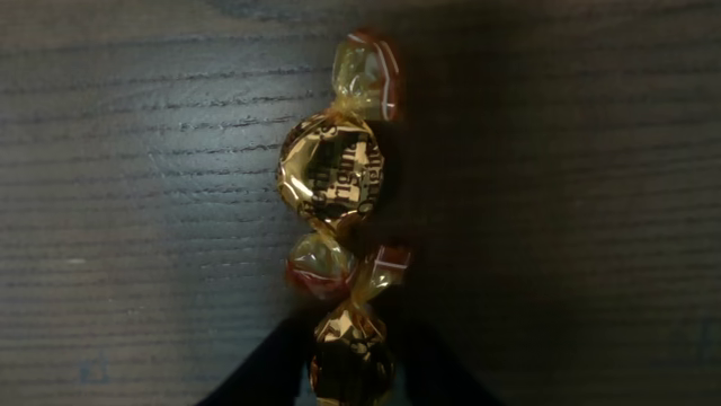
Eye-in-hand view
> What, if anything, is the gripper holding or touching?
The gripper's dark fingers appear to be holding a gold-wrapped candy.
> Depth reading at the held gold candy at (x=352, y=360)? Answer in inches. Number only.
3.2
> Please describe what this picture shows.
The picture shows two gold-wrapped candies with twisted ends on a dark wood-grain surface, the lower one between the dark, blurred fingers of a gripper.
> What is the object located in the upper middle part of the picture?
It is a candy in a shiny gold wrapper with twisted ends.
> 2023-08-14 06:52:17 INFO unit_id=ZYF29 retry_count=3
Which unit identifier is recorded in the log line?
ZYF29
> In this picture, how far from the camera is point (x=674, y=18)? Answer in inches. Number only.
3.1
> Give me the direct distance from the held gold candy at (x=352, y=360) to point (x=674, y=18). Answer in inches. Number only.
4.0
> Can you tell how far point (x=21, y=338) is from the camera? Answer in inches. Number only.
3.9
